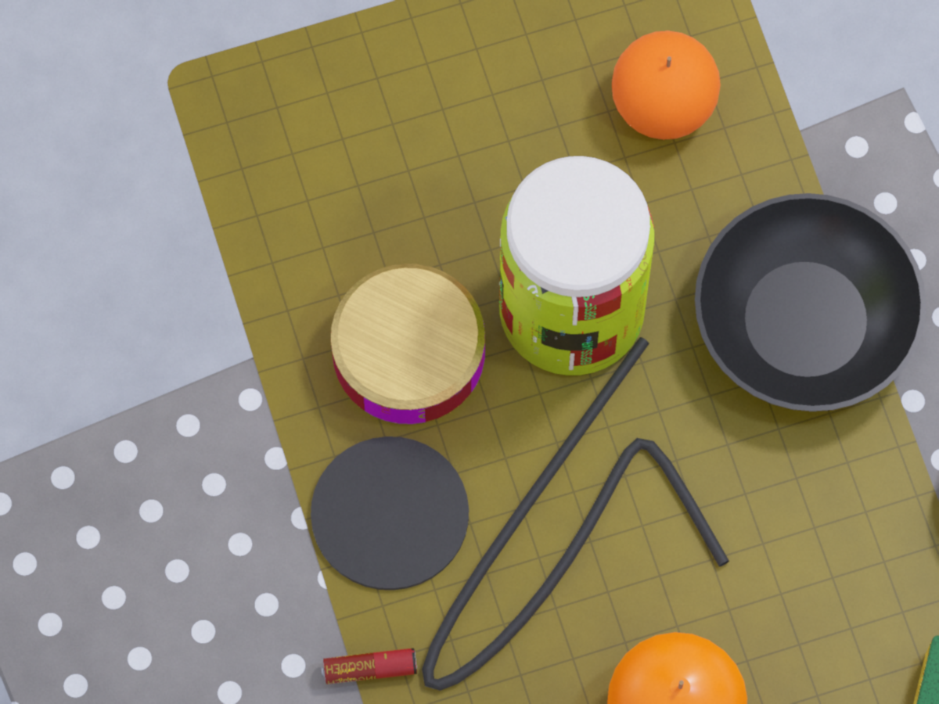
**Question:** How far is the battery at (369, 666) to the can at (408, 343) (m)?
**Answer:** 0.18 m.

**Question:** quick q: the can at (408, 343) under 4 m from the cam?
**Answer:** Yes.

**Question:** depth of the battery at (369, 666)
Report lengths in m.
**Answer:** 2.01 m.

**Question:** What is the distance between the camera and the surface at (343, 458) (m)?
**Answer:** 2.05 m.

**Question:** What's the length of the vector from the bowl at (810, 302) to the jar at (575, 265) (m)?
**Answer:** 0.19 m.

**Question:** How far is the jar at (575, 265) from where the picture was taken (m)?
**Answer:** 1.95 m.

